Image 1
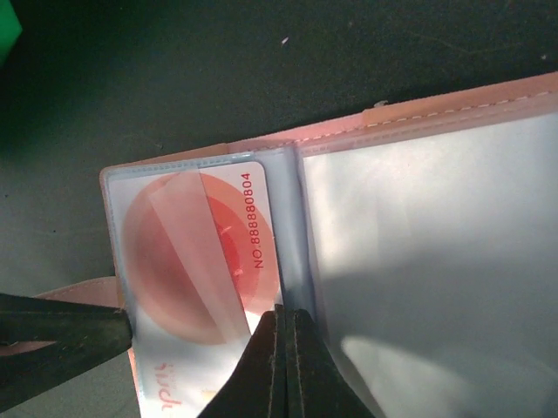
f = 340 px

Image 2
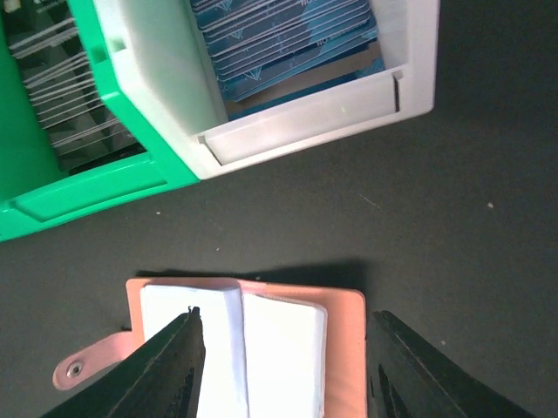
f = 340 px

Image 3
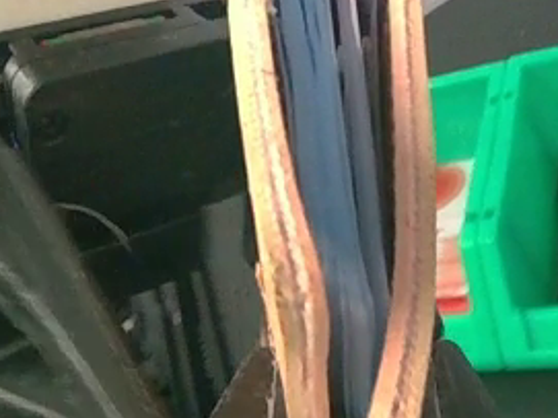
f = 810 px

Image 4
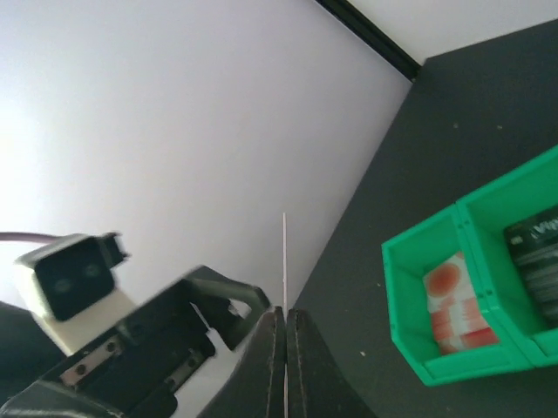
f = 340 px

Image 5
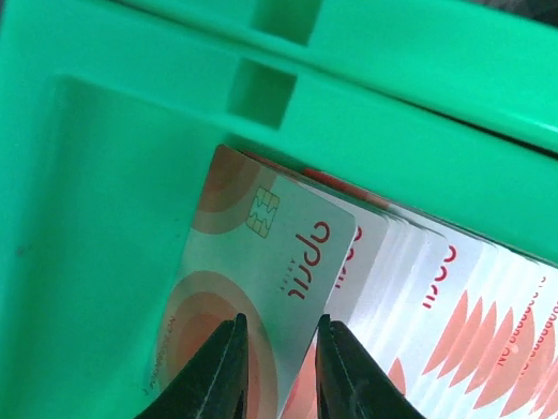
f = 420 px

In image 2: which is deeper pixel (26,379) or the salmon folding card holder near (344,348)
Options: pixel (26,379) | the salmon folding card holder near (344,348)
pixel (26,379)

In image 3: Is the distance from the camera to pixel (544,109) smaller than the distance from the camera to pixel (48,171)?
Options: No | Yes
No

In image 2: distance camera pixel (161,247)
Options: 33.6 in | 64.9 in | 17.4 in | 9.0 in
9.0 in

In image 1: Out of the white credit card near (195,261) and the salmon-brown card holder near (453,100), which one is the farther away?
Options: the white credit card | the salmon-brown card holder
the white credit card

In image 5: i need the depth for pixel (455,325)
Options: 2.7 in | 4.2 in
4.2 in

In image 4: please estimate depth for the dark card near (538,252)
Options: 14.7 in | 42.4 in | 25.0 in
14.7 in

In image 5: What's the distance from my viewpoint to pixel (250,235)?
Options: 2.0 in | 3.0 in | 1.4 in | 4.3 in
4.3 in

